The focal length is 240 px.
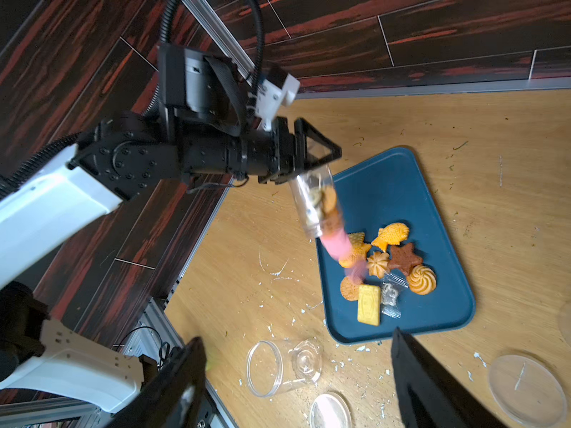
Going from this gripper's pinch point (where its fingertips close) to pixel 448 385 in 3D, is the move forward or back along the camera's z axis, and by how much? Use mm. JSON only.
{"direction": "back", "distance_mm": 27}

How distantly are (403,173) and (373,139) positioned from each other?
11.2cm

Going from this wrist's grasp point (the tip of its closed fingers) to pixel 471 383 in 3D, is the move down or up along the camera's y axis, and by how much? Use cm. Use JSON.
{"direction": "down", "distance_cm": 14.7}

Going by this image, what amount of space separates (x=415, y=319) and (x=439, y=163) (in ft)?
0.820

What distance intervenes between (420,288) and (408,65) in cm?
41.3

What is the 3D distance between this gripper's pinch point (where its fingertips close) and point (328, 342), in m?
0.358

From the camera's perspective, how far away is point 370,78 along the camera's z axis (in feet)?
1.825

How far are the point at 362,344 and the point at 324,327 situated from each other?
68mm

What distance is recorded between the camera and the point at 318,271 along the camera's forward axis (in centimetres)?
46.9

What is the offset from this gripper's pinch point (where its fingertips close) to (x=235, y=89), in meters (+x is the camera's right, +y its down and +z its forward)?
(-0.058, -0.175, 0.163)

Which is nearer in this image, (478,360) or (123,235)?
(478,360)

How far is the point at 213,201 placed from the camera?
2.705 ft

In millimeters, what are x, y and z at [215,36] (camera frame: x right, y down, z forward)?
(-196, -469, 685)

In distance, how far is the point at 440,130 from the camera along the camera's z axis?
0.432 meters

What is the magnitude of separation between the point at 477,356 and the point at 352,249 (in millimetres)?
199

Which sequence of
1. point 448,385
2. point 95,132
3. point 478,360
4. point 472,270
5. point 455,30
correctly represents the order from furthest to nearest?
point 455,30
point 472,270
point 478,360
point 95,132
point 448,385

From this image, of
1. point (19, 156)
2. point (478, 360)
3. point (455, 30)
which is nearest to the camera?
point (478, 360)

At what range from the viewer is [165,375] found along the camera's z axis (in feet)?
0.252

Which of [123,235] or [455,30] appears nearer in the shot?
[455,30]

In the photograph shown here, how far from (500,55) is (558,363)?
427 millimetres

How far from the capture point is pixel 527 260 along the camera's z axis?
29.9 centimetres

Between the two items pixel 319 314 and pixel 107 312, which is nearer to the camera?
pixel 319 314

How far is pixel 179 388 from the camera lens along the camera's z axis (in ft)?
0.268

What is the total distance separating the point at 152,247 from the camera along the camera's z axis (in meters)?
0.727

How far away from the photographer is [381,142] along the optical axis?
49.7 cm

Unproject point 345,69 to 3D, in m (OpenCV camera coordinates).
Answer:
(0.148, -0.326, 0.571)

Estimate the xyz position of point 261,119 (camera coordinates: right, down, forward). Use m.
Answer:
(-0.035, -0.130, 0.354)
